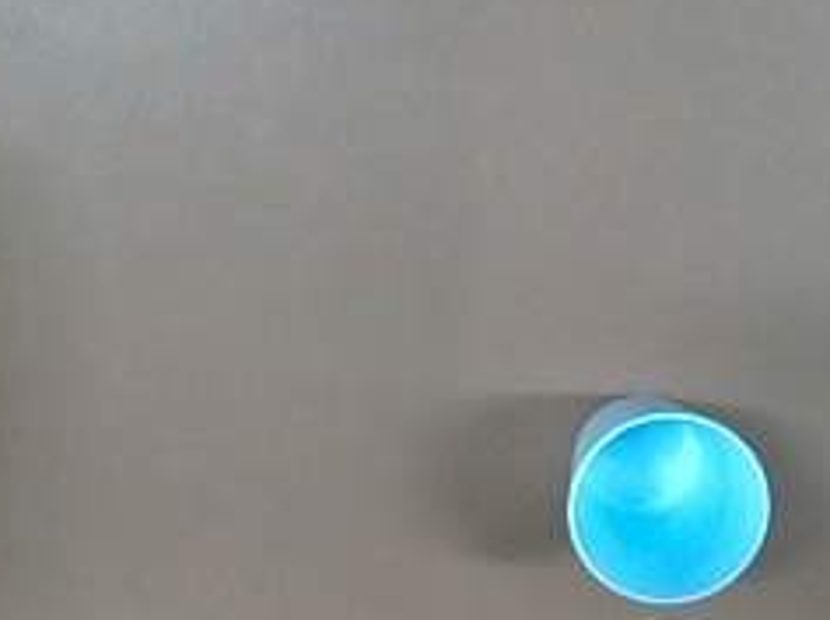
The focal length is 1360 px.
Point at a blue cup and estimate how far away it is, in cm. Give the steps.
Position in the image: (670, 509)
Edge pixels: (569, 500), (768, 500)
Size in the image = 768 - 569 = 199 px
Real size ≈ 7.9 cm
Depth = focal length * real size / size in the image = 1360 * 7.9 / 199 = 54.0 cm
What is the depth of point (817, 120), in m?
0.574
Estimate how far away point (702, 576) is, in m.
0.541
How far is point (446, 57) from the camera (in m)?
0.580
